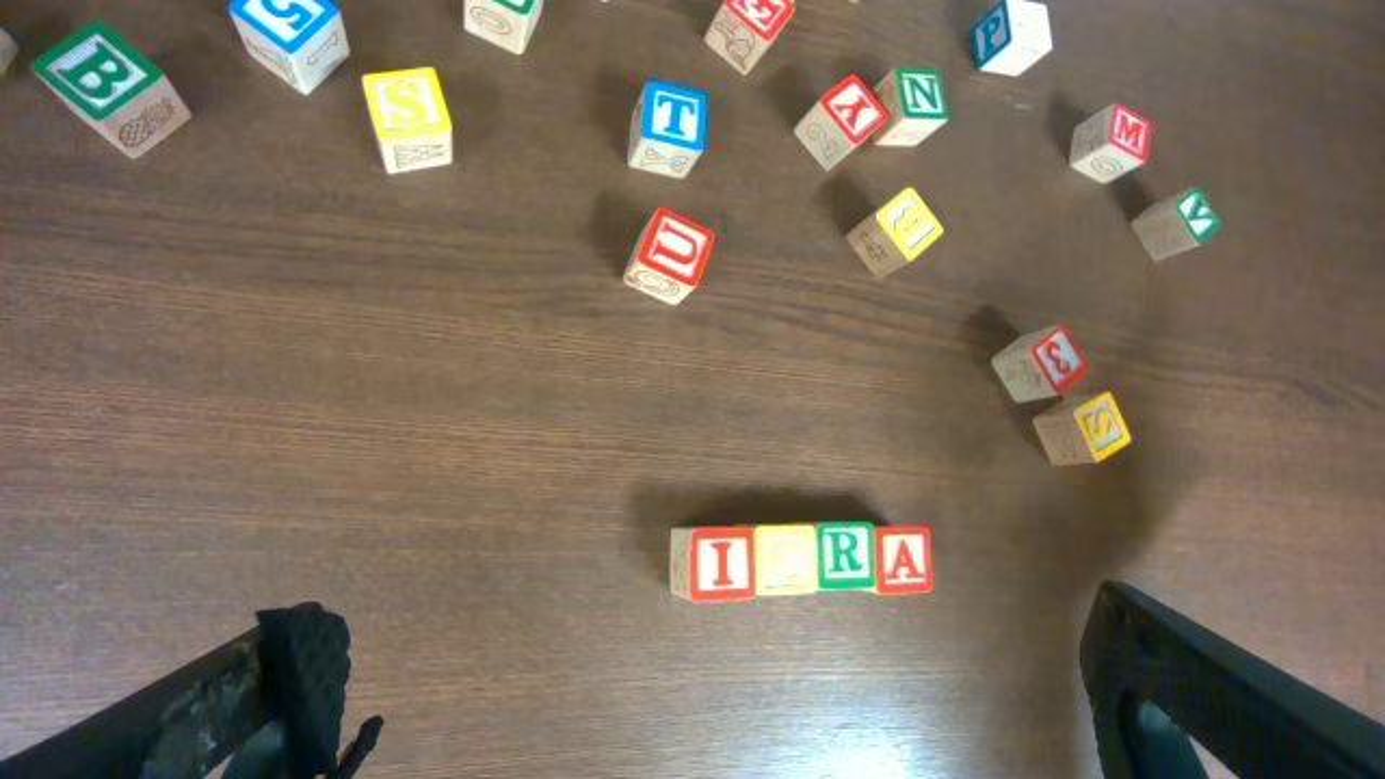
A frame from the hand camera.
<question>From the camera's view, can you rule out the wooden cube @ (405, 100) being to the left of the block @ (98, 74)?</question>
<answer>Yes</answer>
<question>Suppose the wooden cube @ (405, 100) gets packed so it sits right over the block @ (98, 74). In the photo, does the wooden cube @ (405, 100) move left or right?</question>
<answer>Left</answer>
